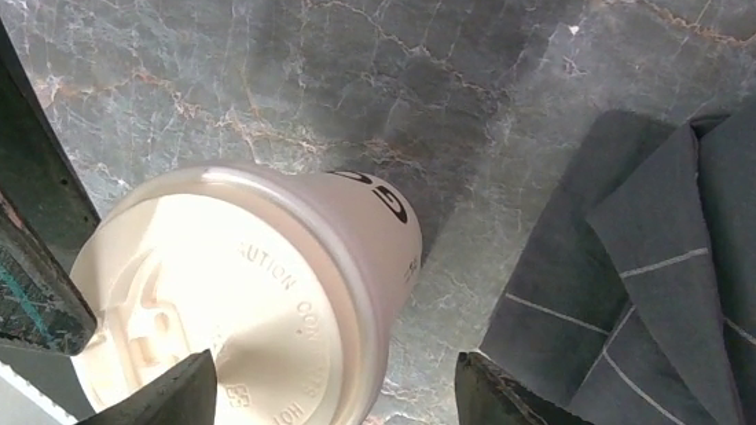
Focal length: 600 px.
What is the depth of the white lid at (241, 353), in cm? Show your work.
Actual span ~ 7.7 cm
Opposite edges: (82, 252), (335, 413)
Apparent span = sqrt((335 - 82)**2 + (413 - 252)**2) = 300 px
Distance = focal length * actual span / apparent span = 600 * 7.7 / 300 = 15.4 cm
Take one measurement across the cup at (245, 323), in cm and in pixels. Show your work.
Actual span ~ 7.6 cm
Opposite edges: (96, 314), (389, 333)
Apparent span = sqrt((389 - 96)**2 + (333 - 314)**2) = 294 px
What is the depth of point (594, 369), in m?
0.210
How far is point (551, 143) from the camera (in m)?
0.220
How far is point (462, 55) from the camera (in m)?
0.221
